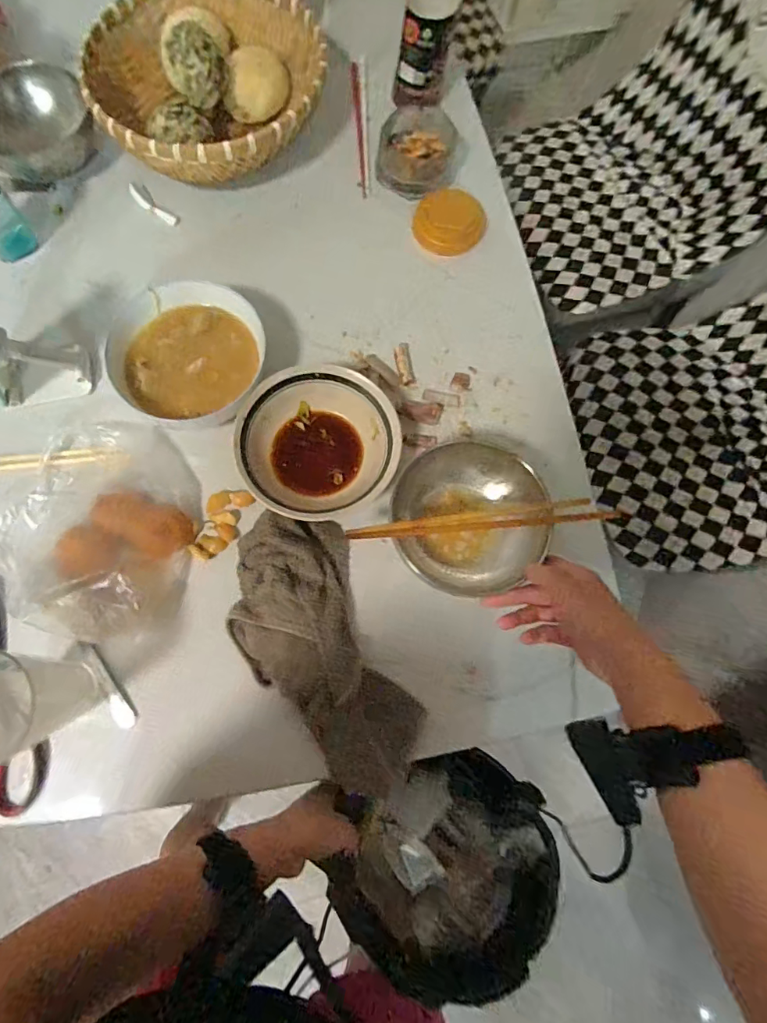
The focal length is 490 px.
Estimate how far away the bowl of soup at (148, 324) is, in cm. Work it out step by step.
Endpoints: (105, 351), (265, 351)
True span ≈ 18.5 cm
Span in the image = 265 − 105 = 160 px
Depth = focal length × true span / span in the image = 490 × 18.5 / 160 = 56.7 cm
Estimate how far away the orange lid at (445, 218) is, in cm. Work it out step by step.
Endpoints: (411, 223), (487, 223)
True span ≈ 9.7 cm
Span in the image = 487 − 411 = 76 px
Depth = focal length × true span / span in the image = 490 × 9.7 / 76 = 62.5 cm
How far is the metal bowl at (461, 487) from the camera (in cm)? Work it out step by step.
Endpoints: (390, 499), (549, 499)
True span ≈ 16.2 cm
Span in the image = 549 − 390 = 159 px
Depth = focal length × true span / span in the image = 490 × 16.2 / 159 = 49.9 cm
